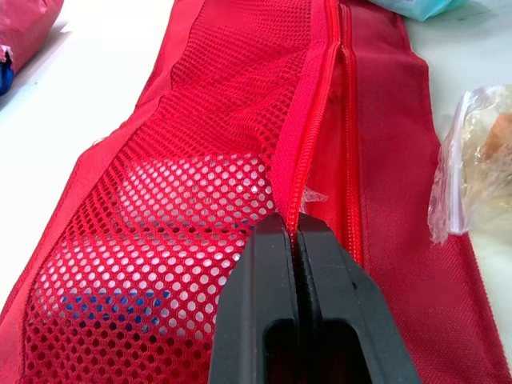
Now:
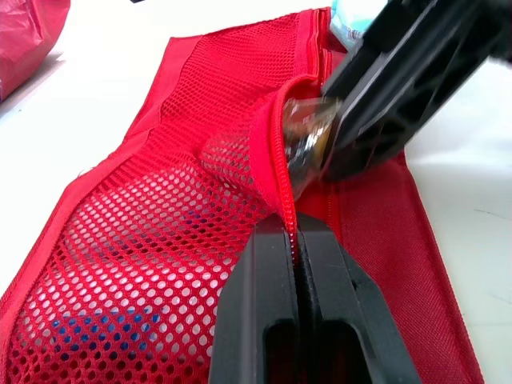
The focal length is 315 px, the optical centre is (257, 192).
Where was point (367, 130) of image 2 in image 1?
moved
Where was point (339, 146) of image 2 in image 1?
moved
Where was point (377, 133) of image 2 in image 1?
moved
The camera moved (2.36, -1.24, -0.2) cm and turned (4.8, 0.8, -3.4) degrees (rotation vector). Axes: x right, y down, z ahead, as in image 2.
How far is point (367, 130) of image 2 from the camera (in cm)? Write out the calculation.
Match in image 1: it moved, so can't triangulate
Depth ≈ 11.1 cm
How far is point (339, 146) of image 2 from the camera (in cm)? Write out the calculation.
Match in image 1: it moved, so can't triangulate
Depth ≈ 11.6 cm
